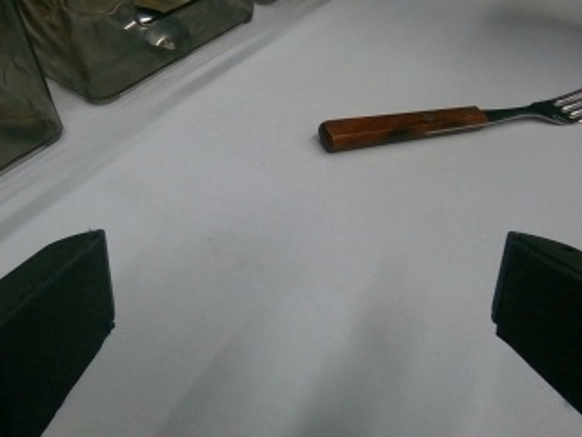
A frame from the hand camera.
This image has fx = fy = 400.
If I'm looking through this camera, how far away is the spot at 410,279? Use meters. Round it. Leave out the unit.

0.16

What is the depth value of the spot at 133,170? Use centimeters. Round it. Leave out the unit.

18

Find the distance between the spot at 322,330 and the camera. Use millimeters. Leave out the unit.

143

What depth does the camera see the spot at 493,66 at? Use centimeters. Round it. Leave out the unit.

29

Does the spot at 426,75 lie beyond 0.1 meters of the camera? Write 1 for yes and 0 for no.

1

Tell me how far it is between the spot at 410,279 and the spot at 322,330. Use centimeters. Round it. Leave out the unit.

4

